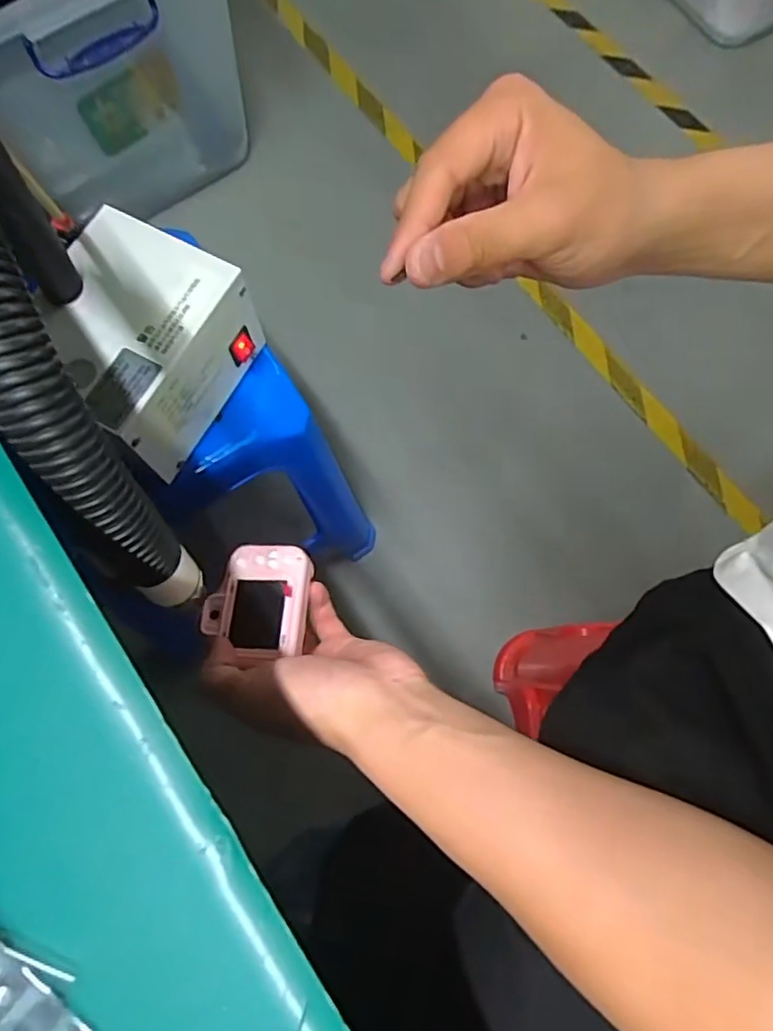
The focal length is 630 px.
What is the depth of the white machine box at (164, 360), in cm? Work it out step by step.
Edges: (66, 251), (243, 378)
Real size ≈ 17.4 cm
Size in pixels = √((243 − 66)² + (378 − 251)²) = 218 px
Depth = focal length × real size ÷ size in pixels = 630 × 17.4 ÷ 218 = 50.3 cm
